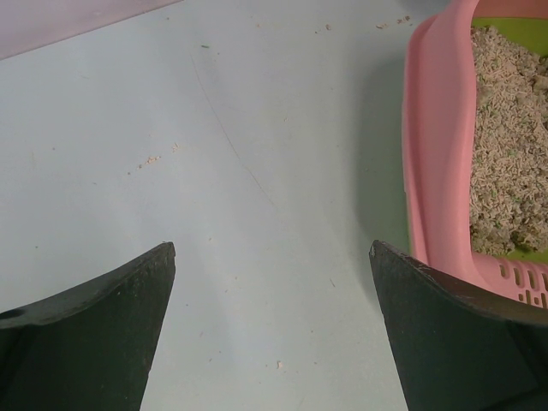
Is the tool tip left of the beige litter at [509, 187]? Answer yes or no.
Yes
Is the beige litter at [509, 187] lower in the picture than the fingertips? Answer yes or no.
No
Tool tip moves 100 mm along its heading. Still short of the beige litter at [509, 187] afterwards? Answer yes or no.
Yes
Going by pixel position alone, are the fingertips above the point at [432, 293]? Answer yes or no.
Yes
